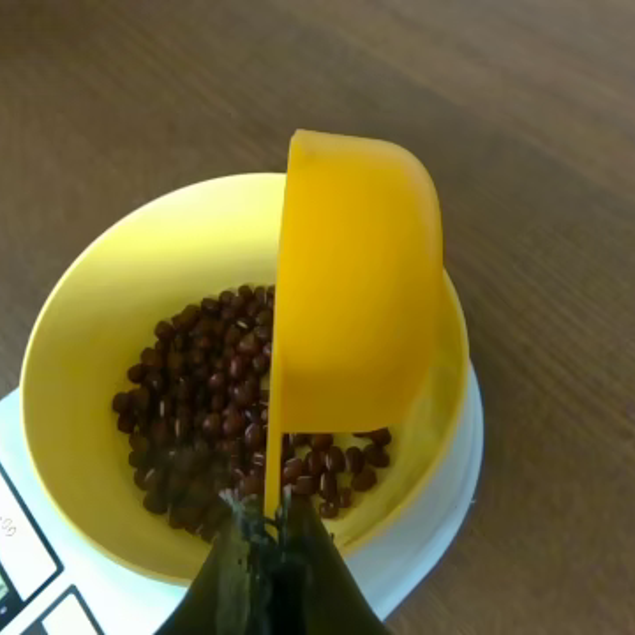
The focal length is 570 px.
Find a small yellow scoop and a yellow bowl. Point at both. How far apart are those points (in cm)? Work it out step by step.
Small yellow scoop: at (360, 265), depth ≈ 9.7 cm
Yellow bowl: at (191, 247), depth ≈ 19.3 cm
Gap across the image ≈ 4.6 cm
Depth gap = 19.3 - 9.7 = 9.6 cm
Total distance = sqrt(gap across the image^2 + depth gap^2) = sqrt(4.6^2 + 9.6^2) = 10.6 cm
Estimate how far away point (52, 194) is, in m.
0.31
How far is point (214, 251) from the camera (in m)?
0.20
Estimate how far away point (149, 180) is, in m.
0.31
